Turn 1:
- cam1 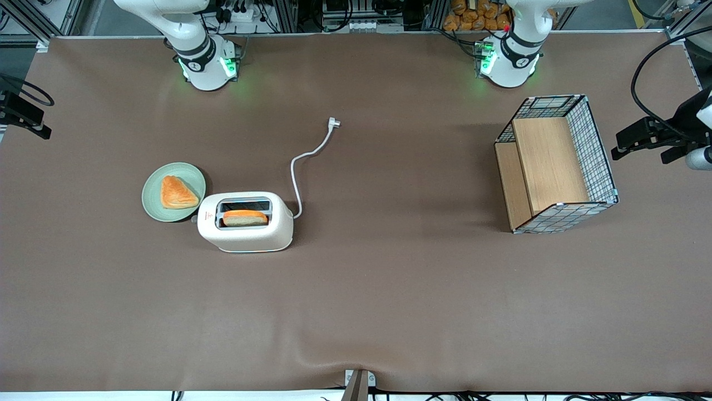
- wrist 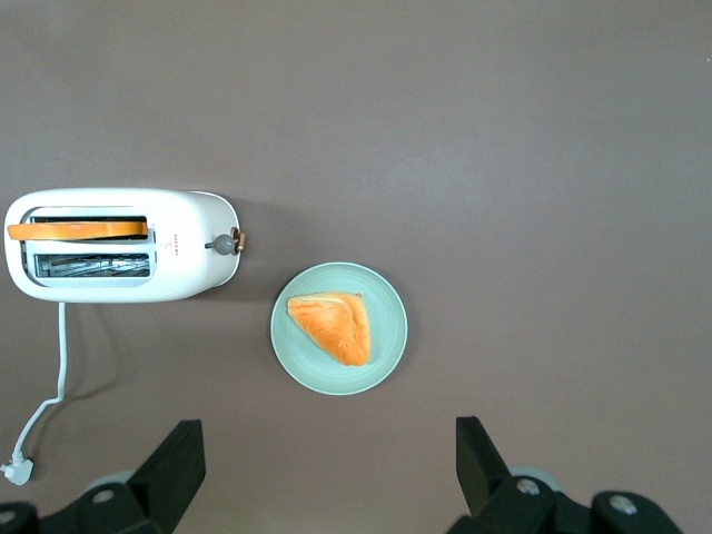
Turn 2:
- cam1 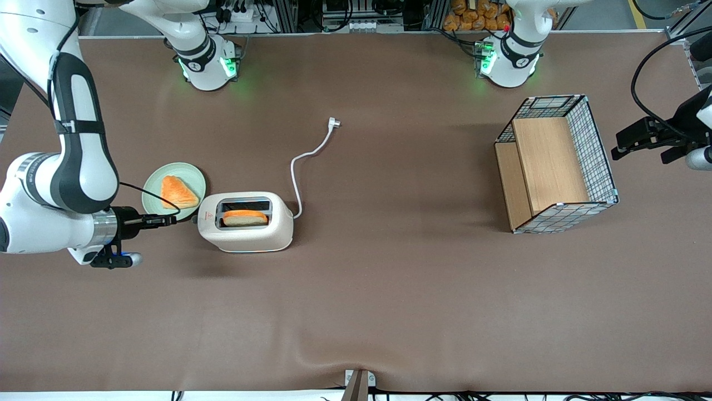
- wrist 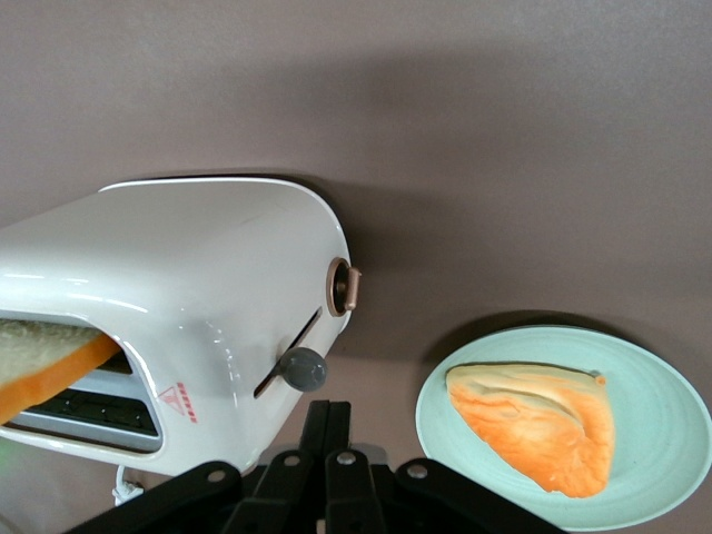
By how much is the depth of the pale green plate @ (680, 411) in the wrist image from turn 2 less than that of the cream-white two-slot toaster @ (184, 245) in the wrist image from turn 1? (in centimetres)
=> 18.2 cm
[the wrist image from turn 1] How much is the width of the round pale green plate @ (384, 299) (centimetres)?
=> 20.0 cm
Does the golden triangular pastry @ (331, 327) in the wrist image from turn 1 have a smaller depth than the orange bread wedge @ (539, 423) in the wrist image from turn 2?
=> No
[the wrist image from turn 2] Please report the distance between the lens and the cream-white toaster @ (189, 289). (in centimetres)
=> 18.5 cm
